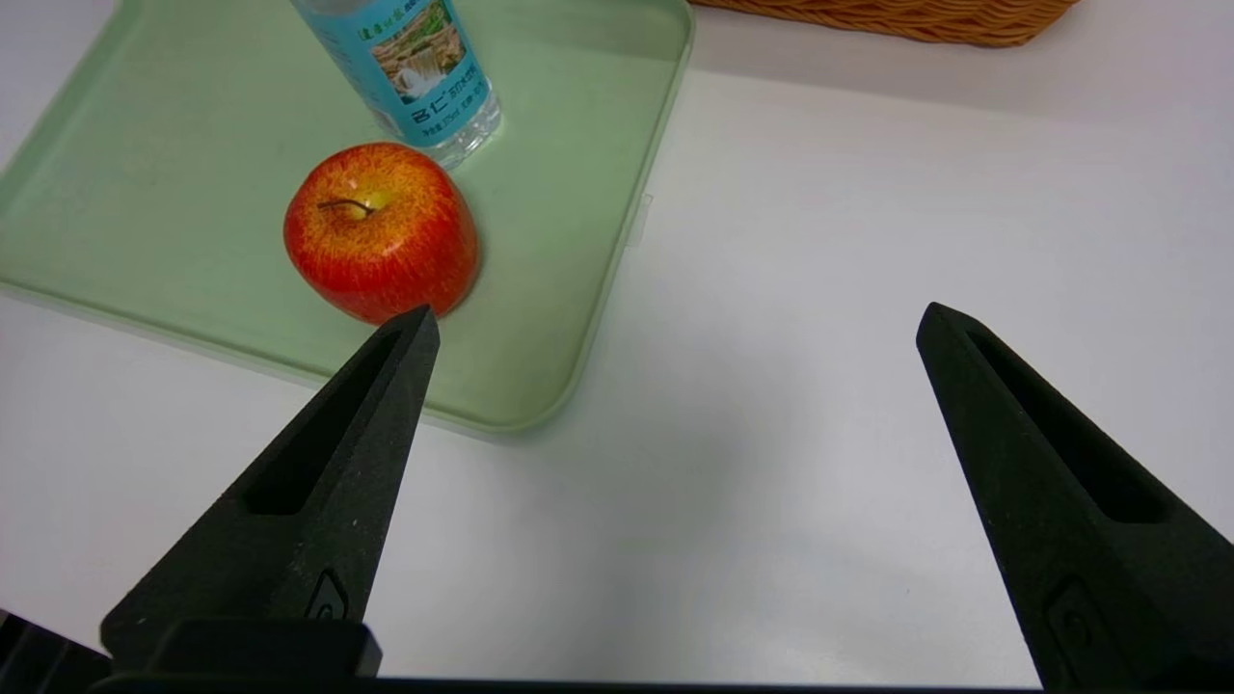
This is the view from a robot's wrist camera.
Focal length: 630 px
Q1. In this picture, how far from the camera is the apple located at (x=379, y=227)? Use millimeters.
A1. 252 mm.

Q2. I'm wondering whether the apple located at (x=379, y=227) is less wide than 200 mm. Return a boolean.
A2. True

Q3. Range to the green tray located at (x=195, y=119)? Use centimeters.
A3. 38.0 cm.

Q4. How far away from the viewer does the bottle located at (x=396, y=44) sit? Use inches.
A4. 10.4 in.

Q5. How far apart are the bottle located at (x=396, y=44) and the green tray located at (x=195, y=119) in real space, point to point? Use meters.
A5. 0.203 m.

